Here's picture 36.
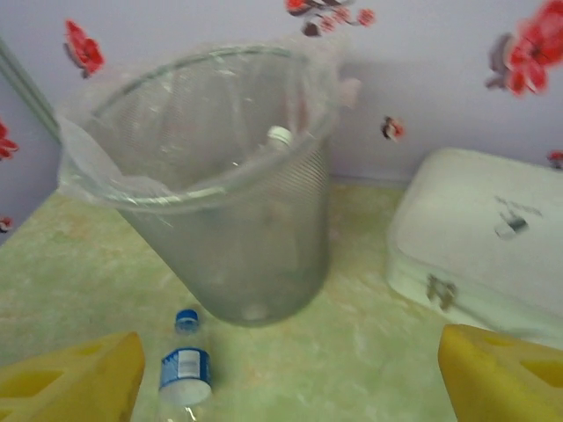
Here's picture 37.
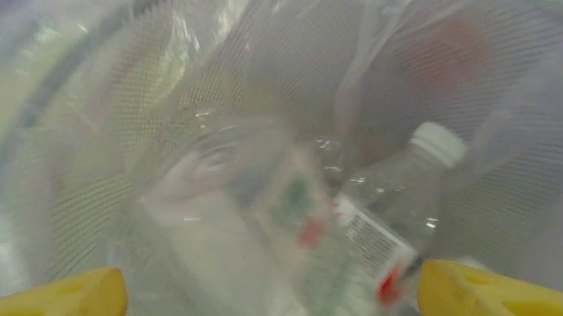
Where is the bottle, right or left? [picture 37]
right
